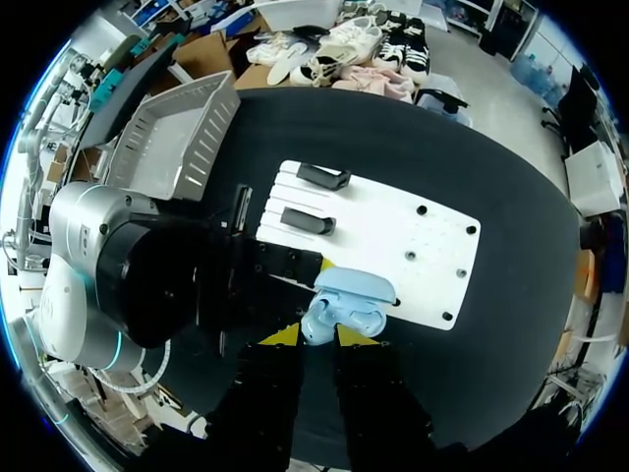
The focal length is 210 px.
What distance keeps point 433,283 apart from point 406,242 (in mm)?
66

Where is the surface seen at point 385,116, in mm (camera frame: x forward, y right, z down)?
(266, 104, -204)

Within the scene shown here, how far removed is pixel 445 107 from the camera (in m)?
0.738

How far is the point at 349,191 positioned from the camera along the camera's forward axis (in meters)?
0.260

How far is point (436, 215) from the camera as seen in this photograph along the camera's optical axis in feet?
0.786

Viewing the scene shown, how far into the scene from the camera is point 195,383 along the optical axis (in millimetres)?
292

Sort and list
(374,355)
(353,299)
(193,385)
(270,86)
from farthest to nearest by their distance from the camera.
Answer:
1. (270,86)
2. (193,385)
3. (353,299)
4. (374,355)

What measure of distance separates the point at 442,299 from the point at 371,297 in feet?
0.602

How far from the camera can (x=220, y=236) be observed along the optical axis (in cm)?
12.8

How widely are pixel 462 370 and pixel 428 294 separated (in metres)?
0.158

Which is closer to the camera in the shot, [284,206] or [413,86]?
[284,206]

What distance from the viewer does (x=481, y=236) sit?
234mm

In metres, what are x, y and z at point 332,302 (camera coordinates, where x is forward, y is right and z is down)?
(0.108, 0.007, 0.030)

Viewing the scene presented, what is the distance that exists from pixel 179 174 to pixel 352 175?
9.52 inches

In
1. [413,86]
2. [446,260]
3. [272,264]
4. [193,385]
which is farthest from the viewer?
[413,86]

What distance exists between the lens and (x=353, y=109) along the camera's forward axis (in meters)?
0.275

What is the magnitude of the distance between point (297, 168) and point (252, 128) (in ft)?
0.427

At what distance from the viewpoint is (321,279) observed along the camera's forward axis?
117 millimetres

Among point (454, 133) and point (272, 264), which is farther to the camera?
point (454, 133)

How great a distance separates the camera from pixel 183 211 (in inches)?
12.29

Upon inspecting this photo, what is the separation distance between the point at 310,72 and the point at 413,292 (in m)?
0.683

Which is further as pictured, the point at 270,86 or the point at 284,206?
the point at 270,86

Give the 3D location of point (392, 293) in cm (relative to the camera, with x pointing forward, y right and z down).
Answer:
(11.2, 4.2, 2.7)
